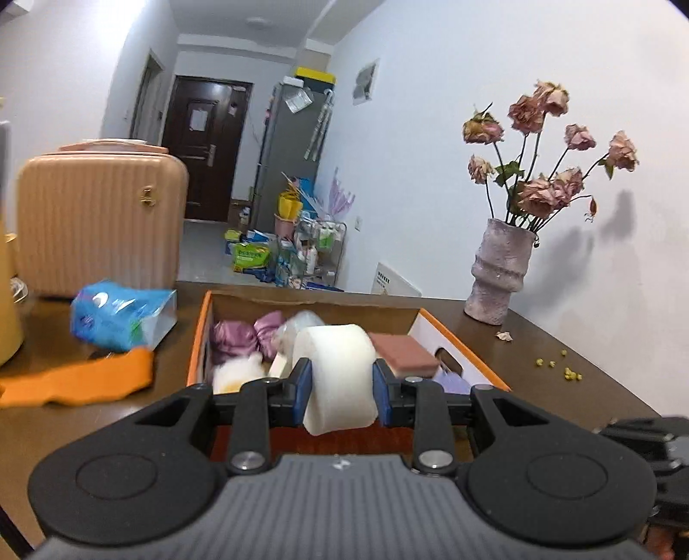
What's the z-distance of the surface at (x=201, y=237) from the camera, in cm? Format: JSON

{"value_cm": 355.8}

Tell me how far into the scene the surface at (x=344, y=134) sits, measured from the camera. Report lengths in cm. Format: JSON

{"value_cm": 234.3}

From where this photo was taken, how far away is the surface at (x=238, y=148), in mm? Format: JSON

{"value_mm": 4118}

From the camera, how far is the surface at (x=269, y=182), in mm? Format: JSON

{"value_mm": 2853}

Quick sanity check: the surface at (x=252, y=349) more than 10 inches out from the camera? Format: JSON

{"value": true}

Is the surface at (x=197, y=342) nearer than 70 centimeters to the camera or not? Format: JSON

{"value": true}

